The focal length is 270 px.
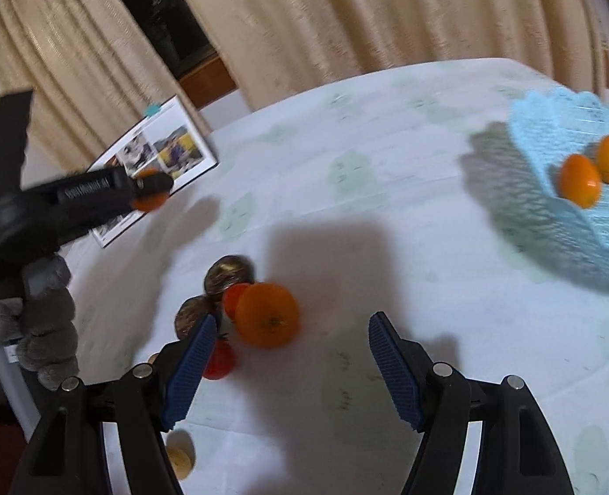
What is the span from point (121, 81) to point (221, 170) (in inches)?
19.34

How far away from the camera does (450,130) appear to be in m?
0.231

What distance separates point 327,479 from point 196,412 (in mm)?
98

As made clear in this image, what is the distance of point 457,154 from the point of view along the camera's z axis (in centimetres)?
20.4

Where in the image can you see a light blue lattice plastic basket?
(556,219)

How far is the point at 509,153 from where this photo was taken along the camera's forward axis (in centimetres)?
17.9

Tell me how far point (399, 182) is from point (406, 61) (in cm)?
58.7

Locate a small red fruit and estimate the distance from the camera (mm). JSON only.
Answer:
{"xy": [218, 360], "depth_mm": 148}

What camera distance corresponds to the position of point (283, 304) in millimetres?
144

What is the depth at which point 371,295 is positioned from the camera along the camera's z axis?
0.157 meters

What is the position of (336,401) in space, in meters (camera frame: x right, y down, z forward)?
(0.018, 0.080, 0.124)

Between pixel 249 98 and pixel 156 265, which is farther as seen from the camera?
pixel 249 98

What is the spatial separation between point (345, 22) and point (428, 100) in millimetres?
418

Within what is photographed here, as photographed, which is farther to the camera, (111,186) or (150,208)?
(150,208)

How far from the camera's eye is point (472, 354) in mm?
109

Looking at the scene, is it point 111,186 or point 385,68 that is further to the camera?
point 385,68

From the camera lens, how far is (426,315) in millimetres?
134

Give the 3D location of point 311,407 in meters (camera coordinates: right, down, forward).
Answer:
(0.005, 0.085, 0.126)

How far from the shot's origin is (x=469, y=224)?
0.158 metres
